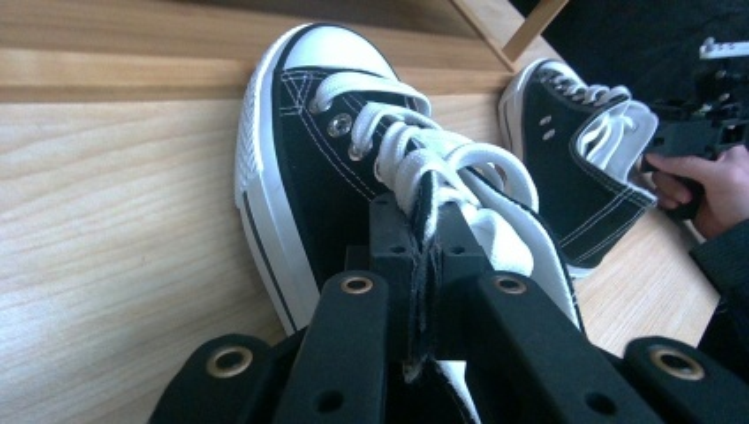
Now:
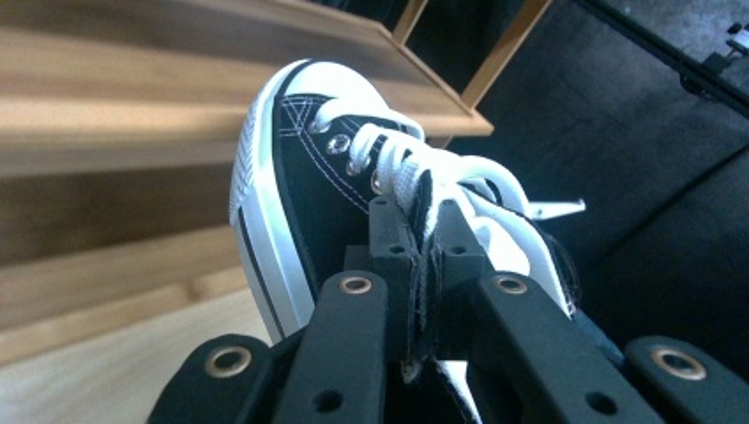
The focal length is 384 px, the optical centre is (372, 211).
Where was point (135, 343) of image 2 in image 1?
[165, 123]
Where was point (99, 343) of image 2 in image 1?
[109, 110]
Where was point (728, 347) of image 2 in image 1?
out of view
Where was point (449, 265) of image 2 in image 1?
on the gripper
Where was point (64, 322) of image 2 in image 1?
[49, 59]
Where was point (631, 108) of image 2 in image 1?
out of view
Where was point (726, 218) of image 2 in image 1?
out of view
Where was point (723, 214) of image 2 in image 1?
out of view
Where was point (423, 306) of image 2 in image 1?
moved
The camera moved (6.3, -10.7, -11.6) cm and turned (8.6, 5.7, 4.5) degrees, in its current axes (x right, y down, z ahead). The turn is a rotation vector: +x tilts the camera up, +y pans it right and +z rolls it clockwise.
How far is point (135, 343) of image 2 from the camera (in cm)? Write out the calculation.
In image 1: (165, 123)
Lens distortion: small
With the camera's turn undone = (165, 123) rotated by (-8.6, -5.7, -4.5) degrees = (113, 197)
Shift in y = 197 − 343 = -146 px
Pixels from centre = 197 − 211 = -14 px
Depth = (focal length × move down − pixels from centre × move ahead) ÷ shift = (384 × (-10.7) − (-14) × (-11.6)) ÷ (-146) = (-4108.8 − 162.4) ÷ (-146) = -4271.2 ÷ (-146) = 29.3 cm
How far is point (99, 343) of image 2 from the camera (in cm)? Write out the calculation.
In image 1: (109, 110)
Lens distortion: small
With the camera's turn undone = (109, 110) rotated by (-8.6, -5.7, -4.5) degrees = (51, 188)
Shift in y = 188 − 343 = -155 px
Pixels from centre = 188 − 211 = -23 px
Depth = (focal length × move down − pixels from centre × move ahead) ÷ shift = (384 × (-10.7) − (-23) × (-11.6)) ÷ (-155) = (-4108.8 − 266.8) ÷ (-155) = -4375.6 ÷ (-155) = 28.2 cm
